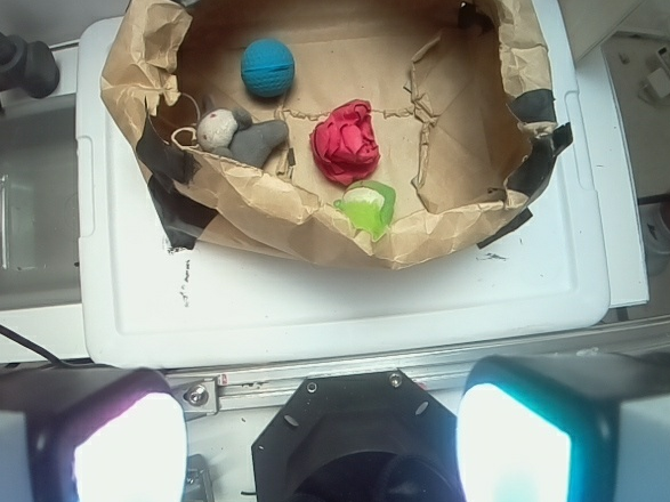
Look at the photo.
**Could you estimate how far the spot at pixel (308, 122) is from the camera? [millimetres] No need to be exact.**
294 millimetres

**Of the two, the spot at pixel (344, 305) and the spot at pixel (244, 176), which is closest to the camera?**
the spot at pixel (244, 176)

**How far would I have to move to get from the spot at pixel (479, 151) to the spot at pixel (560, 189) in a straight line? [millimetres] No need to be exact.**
81 millimetres

